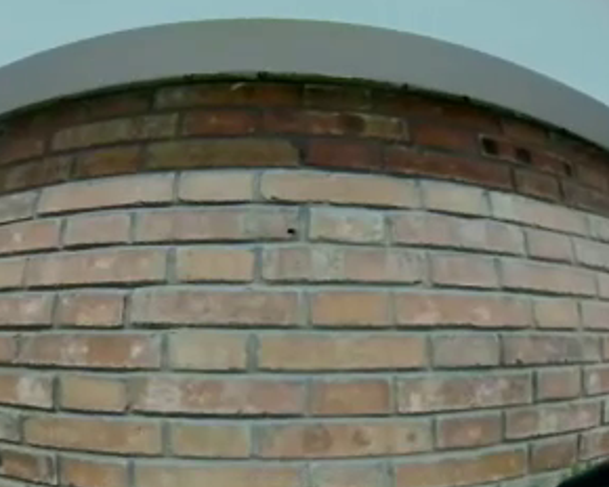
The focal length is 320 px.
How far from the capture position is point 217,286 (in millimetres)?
407

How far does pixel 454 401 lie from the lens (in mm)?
374

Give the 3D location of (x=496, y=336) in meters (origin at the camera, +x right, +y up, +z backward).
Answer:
(0.285, -0.123, -0.412)

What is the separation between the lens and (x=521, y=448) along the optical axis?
0.36 m

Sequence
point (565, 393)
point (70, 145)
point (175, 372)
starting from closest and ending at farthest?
1. point (175, 372)
2. point (565, 393)
3. point (70, 145)

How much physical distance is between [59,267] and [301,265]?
35.1 centimetres

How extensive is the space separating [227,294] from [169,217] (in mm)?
141

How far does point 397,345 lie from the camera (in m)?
0.40

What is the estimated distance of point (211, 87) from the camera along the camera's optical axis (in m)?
0.51

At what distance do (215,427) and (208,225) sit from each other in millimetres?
269

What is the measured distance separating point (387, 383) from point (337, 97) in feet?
1.46

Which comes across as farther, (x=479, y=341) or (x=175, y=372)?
(x=479, y=341)

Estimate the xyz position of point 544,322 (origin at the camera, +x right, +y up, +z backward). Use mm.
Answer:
(385, -102, -428)

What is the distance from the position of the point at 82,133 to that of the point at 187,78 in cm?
19.2

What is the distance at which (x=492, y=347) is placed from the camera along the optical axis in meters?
0.41

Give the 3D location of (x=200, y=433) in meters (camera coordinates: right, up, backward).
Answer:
(-0.134, -0.233, -0.336)

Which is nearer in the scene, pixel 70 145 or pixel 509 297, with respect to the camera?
pixel 509 297

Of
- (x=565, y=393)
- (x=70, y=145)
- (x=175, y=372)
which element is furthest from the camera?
(x=70, y=145)

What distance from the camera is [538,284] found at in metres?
0.45

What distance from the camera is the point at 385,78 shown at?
0.48m

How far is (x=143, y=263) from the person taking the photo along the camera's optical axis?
0.41 m

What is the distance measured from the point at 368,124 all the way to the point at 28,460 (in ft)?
2.38

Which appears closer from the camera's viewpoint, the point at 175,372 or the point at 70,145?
the point at 175,372
